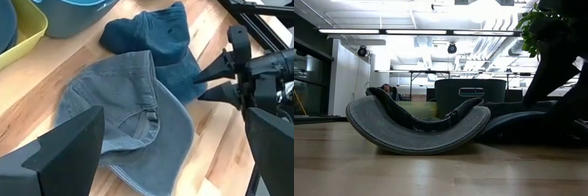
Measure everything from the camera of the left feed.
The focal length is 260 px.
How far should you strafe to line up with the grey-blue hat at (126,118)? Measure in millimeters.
left 59 mm
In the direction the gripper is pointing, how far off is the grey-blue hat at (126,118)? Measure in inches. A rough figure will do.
11 in
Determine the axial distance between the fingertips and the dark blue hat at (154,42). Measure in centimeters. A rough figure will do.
35 cm
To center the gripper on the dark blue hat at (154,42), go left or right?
left
